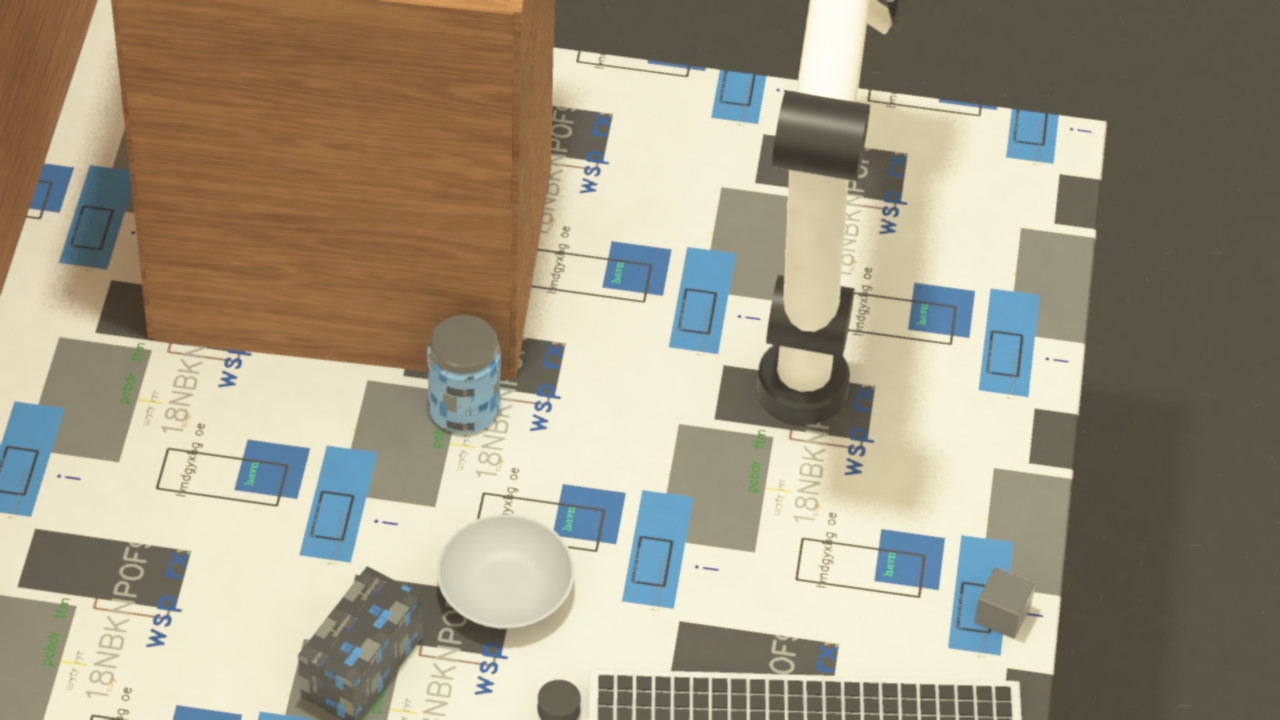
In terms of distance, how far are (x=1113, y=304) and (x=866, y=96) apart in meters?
0.870

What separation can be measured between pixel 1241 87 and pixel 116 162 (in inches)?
71.33

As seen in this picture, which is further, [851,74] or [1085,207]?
[1085,207]

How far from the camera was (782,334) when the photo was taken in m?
3.903

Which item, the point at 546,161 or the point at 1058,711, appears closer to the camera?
the point at 546,161

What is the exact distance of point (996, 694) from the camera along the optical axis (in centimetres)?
377.7

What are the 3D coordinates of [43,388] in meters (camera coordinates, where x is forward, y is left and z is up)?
(3.994, 0.633, -0.030)

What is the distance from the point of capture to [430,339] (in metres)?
3.905

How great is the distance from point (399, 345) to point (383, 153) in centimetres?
30.8

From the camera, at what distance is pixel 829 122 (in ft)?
11.498

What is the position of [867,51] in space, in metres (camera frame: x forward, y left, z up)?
(5.311, -0.321, 0.435)

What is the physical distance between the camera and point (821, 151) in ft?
11.504

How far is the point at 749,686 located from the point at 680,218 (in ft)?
2.059

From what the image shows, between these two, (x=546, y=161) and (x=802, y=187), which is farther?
(x=546, y=161)

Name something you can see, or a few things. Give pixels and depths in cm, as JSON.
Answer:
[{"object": "block", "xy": [1004, 602], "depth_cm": 381.2}, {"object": "box", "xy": [360, 645], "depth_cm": 371.3}]

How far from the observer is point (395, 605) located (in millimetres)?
3744

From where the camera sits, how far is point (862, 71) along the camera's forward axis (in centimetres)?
528.7

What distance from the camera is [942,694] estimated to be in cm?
377.5
